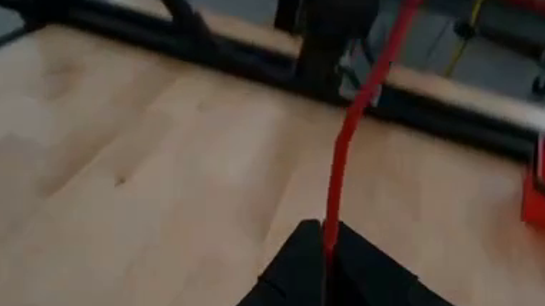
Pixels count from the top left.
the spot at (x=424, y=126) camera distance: 55.0 centimeters
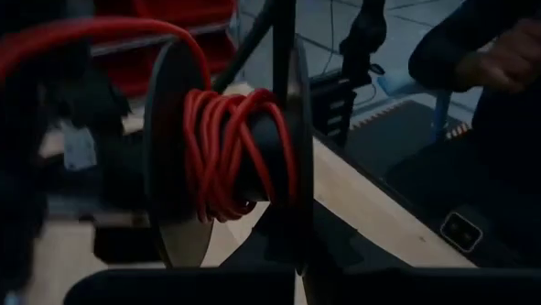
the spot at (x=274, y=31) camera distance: 57.8 centimeters
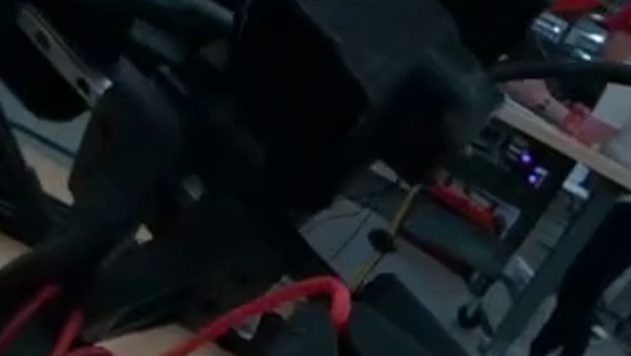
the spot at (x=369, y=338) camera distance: 8.6 centimeters
